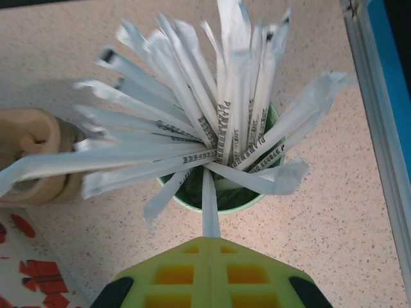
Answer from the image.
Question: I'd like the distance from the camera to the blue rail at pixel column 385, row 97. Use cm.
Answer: about 35.4 cm

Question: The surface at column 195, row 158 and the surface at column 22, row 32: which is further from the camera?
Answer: the surface at column 22, row 32

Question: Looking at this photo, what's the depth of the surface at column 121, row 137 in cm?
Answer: about 14.5 cm

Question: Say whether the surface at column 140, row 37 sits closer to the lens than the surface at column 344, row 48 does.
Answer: yes

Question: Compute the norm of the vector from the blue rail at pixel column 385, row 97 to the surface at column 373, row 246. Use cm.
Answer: about 20.6 cm

